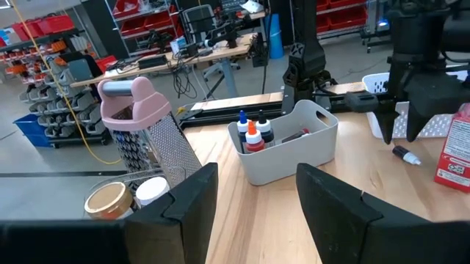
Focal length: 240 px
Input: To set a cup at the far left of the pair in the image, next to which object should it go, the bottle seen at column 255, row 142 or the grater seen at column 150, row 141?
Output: the grater
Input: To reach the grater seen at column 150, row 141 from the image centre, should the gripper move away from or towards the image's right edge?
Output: away from
